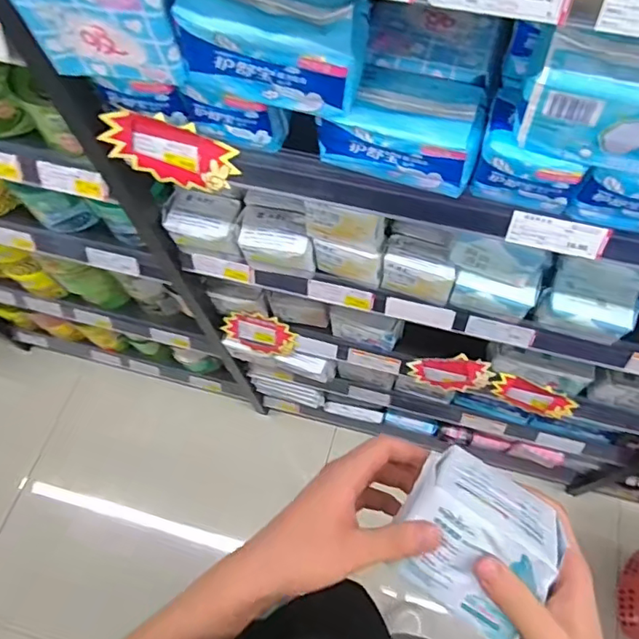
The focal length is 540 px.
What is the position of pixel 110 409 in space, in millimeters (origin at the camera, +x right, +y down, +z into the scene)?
(-752, 317, 2050)

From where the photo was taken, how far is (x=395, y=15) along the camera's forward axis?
534mm

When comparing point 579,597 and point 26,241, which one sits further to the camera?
point 26,241

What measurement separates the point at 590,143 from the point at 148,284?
0.946 metres

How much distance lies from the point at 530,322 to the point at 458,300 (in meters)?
0.106

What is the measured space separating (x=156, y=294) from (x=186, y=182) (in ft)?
2.006

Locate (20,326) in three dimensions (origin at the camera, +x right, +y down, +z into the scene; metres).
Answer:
(-0.894, 0.012, 1.692)

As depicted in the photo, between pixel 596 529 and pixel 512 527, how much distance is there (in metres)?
1.457

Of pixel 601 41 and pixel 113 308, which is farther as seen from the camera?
pixel 113 308

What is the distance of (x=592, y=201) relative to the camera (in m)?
0.482

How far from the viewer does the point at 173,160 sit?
0.610m

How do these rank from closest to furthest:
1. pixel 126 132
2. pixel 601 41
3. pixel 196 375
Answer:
pixel 601 41 < pixel 126 132 < pixel 196 375

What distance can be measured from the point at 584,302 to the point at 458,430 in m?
0.771

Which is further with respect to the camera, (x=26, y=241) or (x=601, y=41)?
(x=26, y=241)

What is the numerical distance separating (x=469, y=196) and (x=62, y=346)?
1.521 m

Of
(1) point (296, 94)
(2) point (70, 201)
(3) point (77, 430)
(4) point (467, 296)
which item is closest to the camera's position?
(1) point (296, 94)

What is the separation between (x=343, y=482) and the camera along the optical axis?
39.9 centimetres

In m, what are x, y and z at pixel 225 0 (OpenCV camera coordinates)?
(-0.078, -0.264, 0.427)

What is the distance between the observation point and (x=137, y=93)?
55.1 cm

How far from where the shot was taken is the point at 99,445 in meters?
2.096

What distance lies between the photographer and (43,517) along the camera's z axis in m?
1.706

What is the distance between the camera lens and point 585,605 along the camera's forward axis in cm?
36.8

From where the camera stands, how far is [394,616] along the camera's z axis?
54.44 inches
